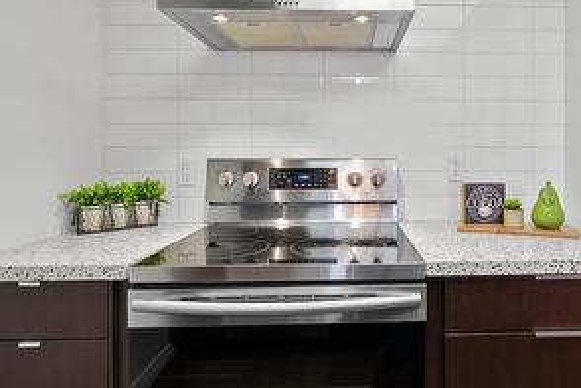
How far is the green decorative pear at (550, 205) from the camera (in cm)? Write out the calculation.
Edge pixels: (547, 181), (547, 230)
True size ≈ 18.0 cm
Size in the image = 230 − 181 = 49 px
Focal length ≈ 540 px
Distance = focal length × true size / size in the image = 540 × 18.0 / 49 = 198.4 cm
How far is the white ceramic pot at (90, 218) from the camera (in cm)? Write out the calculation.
Edge pixels: (77, 218), (105, 218)
True size ≈ 10.1 cm
Size in the image = 105 − 77 = 28 px
Distance = focal length × true size / size in the image = 540 × 10.1 / 28 = 194.8 cm
